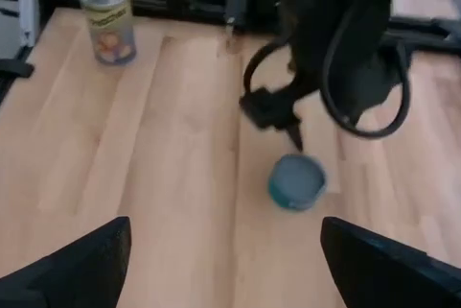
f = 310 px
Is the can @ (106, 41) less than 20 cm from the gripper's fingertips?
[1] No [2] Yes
[1] No

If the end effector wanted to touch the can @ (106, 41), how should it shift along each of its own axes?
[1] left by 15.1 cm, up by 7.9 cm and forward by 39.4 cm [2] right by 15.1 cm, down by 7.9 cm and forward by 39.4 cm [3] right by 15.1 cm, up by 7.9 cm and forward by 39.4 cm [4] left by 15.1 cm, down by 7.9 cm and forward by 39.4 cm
[1] left by 15.1 cm, up by 7.9 cm and forward by 39.4 cm

